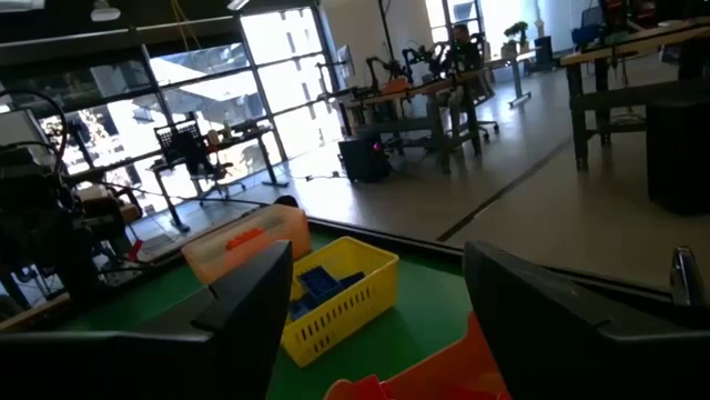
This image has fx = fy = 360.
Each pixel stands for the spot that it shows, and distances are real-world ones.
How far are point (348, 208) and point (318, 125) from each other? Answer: 2.06 m
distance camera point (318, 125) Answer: 5.09 m
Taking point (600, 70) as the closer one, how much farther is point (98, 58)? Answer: 1.62 m
